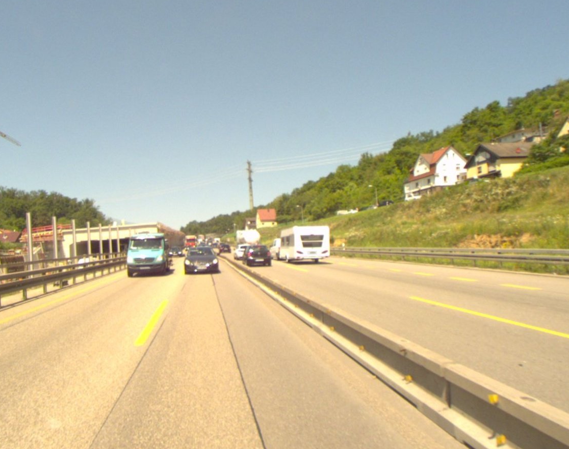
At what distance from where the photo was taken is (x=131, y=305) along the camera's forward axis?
41.1ft

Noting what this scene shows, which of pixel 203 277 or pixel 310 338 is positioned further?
pixel 203 277

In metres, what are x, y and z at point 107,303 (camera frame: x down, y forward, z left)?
(2.38, 13.12, 5.40)

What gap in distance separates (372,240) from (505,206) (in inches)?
638

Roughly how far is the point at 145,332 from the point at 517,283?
13192 mm

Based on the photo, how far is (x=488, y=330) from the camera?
8854 millimetres

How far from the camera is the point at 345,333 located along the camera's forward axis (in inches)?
249

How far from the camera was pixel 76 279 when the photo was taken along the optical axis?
19555 mm

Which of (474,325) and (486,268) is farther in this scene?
(486,268)

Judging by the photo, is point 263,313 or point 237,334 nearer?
point 237,334

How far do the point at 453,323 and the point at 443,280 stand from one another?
9.40 meters

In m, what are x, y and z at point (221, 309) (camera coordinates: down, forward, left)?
(2.18, 11.64, 1.71)

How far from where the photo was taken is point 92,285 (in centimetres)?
1943

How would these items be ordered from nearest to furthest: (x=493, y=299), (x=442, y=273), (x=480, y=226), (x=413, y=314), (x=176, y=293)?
(x=413, y=314), (x=493, y=299), (x=176, y=293), (x=442, y=273), (x=480, y=226)

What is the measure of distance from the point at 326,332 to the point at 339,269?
63.7 feet

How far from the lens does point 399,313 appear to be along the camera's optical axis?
10781 millimetres

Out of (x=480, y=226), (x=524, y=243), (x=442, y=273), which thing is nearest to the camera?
(x=442, y=273)

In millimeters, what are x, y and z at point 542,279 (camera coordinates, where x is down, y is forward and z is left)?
(2034, 18466, -8821)

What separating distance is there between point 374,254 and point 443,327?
89.7 ft

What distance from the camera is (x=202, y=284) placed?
1870cm

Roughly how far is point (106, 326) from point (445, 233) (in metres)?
32.0

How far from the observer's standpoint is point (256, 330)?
8912mm

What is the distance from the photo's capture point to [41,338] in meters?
7.99
